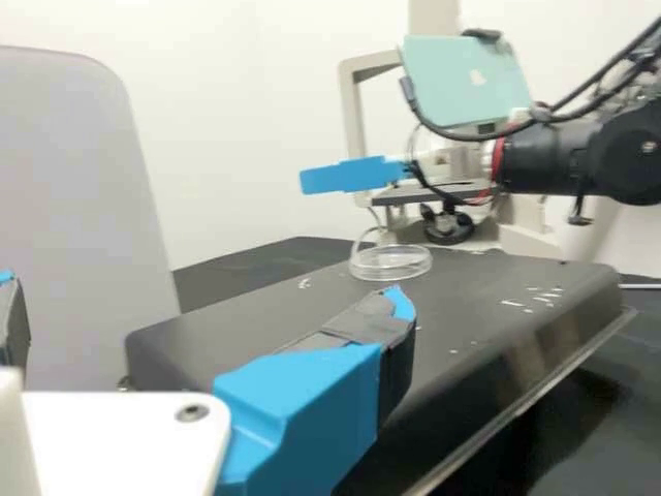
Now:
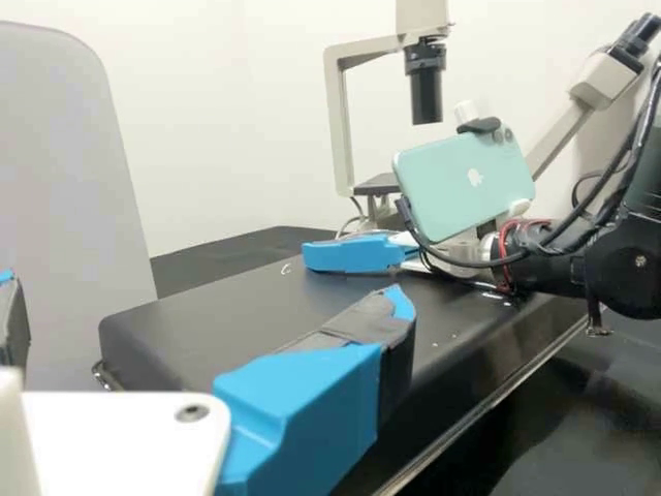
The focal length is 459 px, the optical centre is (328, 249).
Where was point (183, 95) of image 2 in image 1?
[203, 111]
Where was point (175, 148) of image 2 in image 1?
[196, 163]
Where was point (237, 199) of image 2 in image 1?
[256, 212]
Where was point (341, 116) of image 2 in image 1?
[357, 127]
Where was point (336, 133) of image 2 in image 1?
[352, 144]
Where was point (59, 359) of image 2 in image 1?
[82, 372]
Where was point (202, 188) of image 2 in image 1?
[223, 202]
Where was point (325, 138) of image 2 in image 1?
[343, 150]
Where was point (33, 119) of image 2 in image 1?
[57, 140]
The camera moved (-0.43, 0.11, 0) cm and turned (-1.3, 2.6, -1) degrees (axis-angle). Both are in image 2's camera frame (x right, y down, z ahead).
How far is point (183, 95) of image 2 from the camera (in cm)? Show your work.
Same point in image 1: (203, 111)
Lens distortion: small
With the camera's turn undone = (203, 111) rotated by (1.3, -2.6, 1) degrees = (182, 95)
Parallax in x = 182 - 183 = -1 px, too small to triangulate
Depth by eye ≈ 113.9 cm
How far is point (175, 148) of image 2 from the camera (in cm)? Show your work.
Same point in image 1: (196, 163)
Lens distortion: small
With the camera's turn undone = (196, 163) rotated by (1.3, -2.6, 1) degrees = (174, 148)
Parallax in x = 174 - 175 = -1 px, too small to triangulate
Depth by eye ≈ 113.3 cm
